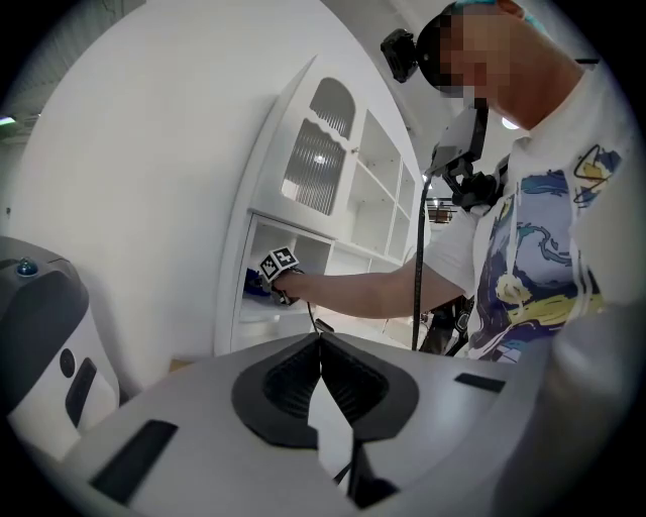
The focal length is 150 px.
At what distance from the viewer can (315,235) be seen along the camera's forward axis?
0.459 metres

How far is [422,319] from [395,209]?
1250 mm

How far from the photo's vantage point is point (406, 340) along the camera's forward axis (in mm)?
1222

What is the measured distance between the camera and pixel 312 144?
1.222 ft

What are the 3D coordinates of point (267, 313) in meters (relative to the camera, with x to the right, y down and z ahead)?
(-0.150, 0.154, 0.401)

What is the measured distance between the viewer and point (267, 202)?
33.0 cm

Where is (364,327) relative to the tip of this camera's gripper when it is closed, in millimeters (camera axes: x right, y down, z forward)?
(306, 445, 912)

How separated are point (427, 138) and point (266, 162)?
602.8 cm

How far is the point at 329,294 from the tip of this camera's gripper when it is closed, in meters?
0.243

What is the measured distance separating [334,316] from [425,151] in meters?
5.764

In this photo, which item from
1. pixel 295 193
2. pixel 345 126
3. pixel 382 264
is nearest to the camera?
pixel 295 193

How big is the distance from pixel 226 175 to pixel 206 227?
18.3cm

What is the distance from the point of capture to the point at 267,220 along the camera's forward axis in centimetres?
35.6

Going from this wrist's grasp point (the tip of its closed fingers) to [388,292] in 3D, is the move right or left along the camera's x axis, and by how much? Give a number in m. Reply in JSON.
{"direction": "right", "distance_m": 0.126}

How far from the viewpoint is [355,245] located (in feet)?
1.952

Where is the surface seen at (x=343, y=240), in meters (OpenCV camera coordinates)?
(0.080, -0.064, 0.538)

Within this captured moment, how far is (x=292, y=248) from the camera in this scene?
678mm

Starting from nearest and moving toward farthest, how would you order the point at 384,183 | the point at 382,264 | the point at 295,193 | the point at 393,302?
1. the point at 393,302
2. the point at 295,193
3. the point at 384,183
4. the point at 382,264

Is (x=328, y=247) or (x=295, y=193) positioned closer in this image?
(x=295, y=193)

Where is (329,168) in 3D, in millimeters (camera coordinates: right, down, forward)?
(25, -279, 427)

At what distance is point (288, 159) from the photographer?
33.5 cm

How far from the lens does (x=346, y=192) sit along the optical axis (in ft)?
1.588

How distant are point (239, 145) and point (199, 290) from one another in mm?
508

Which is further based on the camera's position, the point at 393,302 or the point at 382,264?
the point at 382,264

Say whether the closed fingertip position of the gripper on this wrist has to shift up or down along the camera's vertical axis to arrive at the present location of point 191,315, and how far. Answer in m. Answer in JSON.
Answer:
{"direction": "down", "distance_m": 0.143}

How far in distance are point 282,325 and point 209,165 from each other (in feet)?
2.254

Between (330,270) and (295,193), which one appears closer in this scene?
(295,193)
